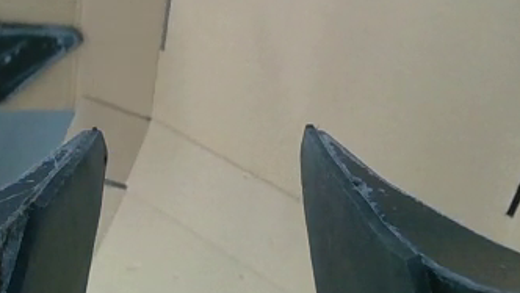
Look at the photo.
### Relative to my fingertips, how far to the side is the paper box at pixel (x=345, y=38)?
right by 3.2 in

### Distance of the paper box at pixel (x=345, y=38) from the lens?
14.8 in

